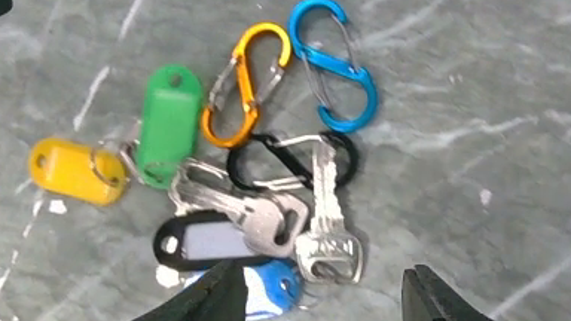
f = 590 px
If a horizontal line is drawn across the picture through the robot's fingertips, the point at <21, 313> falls below it.
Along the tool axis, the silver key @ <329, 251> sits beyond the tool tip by 0.040 metres.
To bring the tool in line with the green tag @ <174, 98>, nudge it left.
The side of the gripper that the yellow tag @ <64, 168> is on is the left.
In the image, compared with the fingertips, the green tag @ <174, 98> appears higher.
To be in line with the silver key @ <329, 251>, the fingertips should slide 0.003 metres left.
